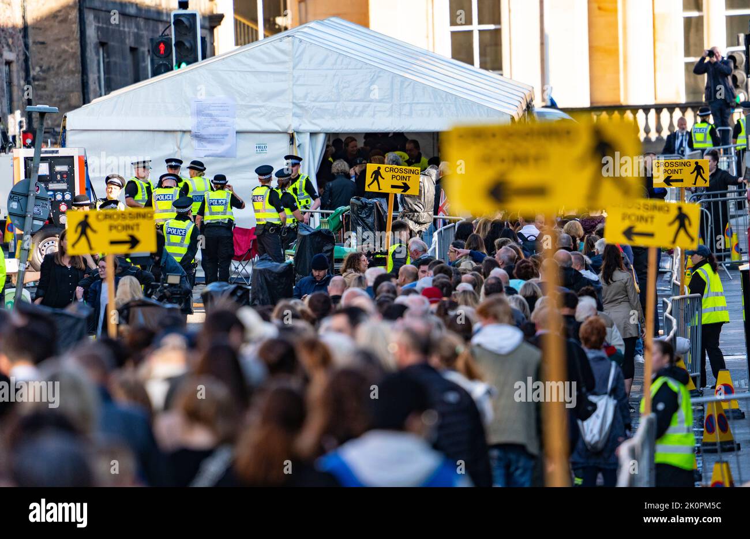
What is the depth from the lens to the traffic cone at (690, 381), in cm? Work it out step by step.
Opposite edges: (676, 356), (693, 390)
Actual span across the line of sight ≈ 34.5 cm
Span in pixels = √((693 − 676)² + (390 − 356)²) = 38 px
Focal length ≈ 1380 px
Distance = focal length × actual span ÷ span in pixels = 1380 × 34.5 ÷ 38 = 1252.9 cm
